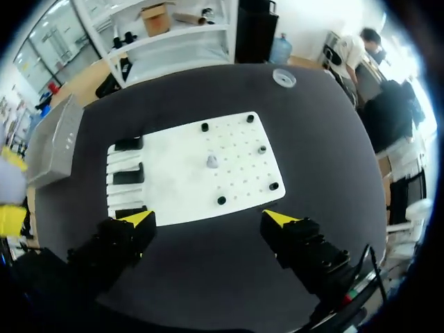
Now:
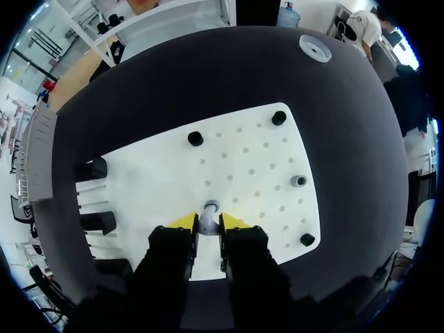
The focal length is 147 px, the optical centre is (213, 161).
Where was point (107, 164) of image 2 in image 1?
[144, 141]
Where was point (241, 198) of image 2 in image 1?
[228, 158]
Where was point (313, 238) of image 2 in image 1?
[277, 184]
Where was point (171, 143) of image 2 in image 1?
[189, 130]
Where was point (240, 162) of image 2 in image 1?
[228, 140]
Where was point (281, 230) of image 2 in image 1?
[255, 179]
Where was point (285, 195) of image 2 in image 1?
[255, 158]
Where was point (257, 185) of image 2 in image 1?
[238, 152]
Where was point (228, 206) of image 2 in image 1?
[221, 162]
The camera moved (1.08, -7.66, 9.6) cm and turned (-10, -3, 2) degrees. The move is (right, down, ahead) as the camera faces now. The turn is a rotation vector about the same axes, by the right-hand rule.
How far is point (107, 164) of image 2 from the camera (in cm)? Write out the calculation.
Same point in image 1: (144, 141)
Lens distortion: too large to triangulate
Depth by eye ≈ 14.2 cm
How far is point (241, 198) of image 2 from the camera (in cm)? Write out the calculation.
Same point in image 1: (228, 158)
Lens distortion: small
With the camera's turn undone = (228, 158) rotated by (10, 3, -2) degrees = (236, 131)
Parallax in y = 131 − 198 = -67 px
Pixels from centre = 131 − 161 = -30 px
Depth = (focal length × move down − pixels from centre × move ahead) ÷ parallax = (147 × (-7.66) − (-30) × 9.6) ÷ (-67) = (-1126.02 − (-288)) ÷ (-67) = -838.02 ÷ (-67) = 12.5 cm
